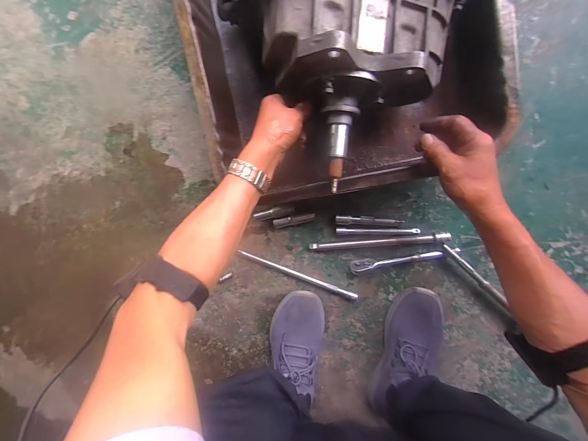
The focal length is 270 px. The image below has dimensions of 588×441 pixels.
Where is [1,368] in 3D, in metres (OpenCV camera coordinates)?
(-0.705, 0.356, 0.658)

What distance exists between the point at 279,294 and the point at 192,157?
32.4 cm

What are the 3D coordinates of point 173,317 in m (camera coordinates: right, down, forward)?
(-0.104, 0.083, 0.235)

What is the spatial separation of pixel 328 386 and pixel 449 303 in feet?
0.98

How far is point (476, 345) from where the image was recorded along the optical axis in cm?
52.6

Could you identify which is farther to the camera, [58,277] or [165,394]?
[58,277]

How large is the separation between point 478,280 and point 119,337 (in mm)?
541

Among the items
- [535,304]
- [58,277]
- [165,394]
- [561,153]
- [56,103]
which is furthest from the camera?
[58,277]

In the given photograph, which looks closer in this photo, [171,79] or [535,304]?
[535,304]

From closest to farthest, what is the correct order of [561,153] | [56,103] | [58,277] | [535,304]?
1. [535,304]
2. [561,153]
3. [56,103]
4. [58,277]

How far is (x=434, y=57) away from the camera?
343 millimetres

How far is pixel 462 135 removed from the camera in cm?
32.5

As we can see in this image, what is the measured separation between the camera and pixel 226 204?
29.9cm

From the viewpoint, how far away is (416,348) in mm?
474

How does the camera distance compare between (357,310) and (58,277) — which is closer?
(357,310)

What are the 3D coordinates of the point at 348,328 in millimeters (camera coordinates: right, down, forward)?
(110, 219, 552)

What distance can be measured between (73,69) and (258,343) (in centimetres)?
66.1

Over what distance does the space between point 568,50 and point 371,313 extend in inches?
21.36

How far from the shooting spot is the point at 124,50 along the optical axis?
1.679 ft

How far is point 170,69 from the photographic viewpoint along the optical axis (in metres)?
0.51

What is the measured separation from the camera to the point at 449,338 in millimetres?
531

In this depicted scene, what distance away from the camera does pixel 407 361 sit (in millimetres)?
464

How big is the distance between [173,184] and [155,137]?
9.4 centimetres
